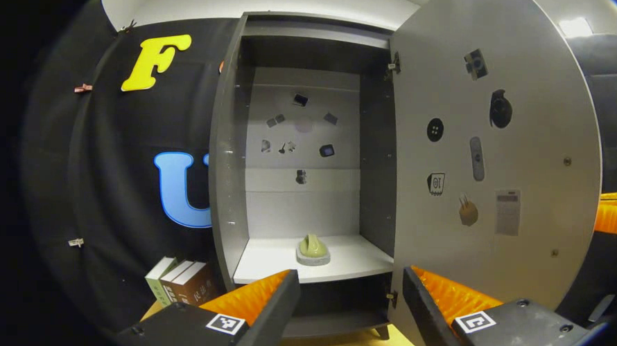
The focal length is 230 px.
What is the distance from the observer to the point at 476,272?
19.8cm

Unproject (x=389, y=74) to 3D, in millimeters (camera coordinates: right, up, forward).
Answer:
(185, 268, 453)

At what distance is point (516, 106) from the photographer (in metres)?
0.142

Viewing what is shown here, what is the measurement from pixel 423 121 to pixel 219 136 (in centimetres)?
36.3

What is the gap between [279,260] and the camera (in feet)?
1.664

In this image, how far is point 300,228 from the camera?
70.5 centimetres

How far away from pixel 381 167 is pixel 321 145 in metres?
0.236

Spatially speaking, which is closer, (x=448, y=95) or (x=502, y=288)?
(x=502, y=288)

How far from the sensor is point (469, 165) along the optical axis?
0.747 ft

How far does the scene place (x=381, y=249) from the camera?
0.541m

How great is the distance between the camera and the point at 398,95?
413 millimetres

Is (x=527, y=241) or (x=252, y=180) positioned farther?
(x=252, y=180)

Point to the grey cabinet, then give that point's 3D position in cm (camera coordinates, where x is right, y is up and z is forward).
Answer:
(229, 143), at (-17.3, 7.0, 45.4)

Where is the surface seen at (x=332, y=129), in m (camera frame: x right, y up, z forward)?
(0.076, 0.161, 0.711)

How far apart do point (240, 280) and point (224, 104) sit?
38.9 centimetres

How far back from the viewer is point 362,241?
643 mm

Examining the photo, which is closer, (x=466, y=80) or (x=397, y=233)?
(x=466, y=80)

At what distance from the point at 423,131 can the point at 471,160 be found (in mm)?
126

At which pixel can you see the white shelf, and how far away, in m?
(267, 261), 0.499 m
